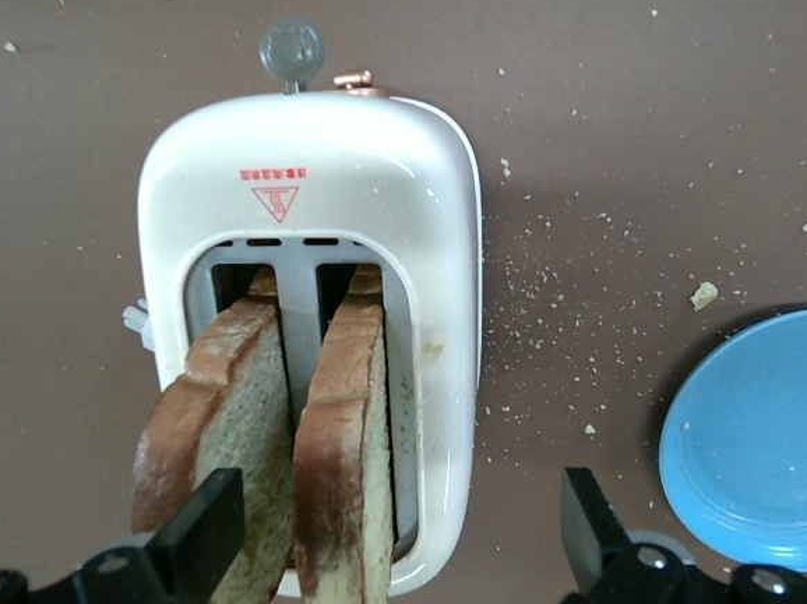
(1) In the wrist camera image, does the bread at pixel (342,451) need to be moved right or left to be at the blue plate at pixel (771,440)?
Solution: right
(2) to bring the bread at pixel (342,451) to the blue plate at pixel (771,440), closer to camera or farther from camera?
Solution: farther
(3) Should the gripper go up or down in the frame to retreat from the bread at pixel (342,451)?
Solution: down
